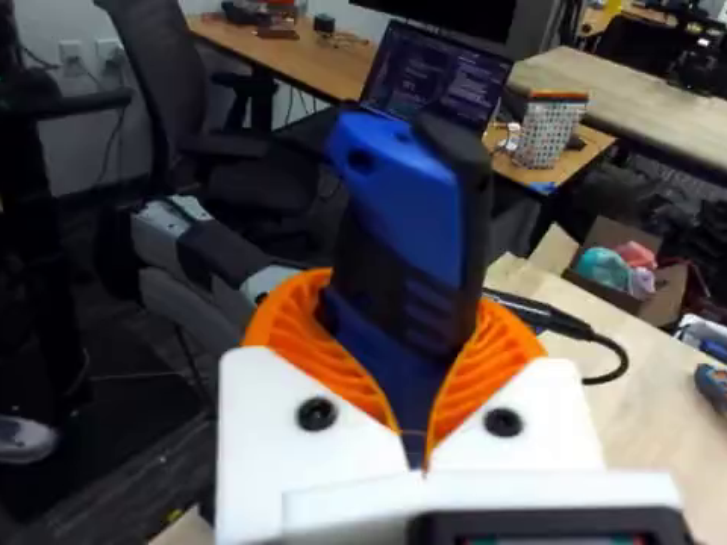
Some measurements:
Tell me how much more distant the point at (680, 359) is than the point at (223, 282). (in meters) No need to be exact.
approximately 0.3 m
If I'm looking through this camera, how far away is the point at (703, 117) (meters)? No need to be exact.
approximately 2.1 m
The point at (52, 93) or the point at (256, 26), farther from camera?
the point at (256, 26)
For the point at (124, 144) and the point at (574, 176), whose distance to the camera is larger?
the point at (124, 144)
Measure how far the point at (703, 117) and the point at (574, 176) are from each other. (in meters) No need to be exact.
approximately 1.0 m
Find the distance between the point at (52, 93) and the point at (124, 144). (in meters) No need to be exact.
approximately 1.2 m
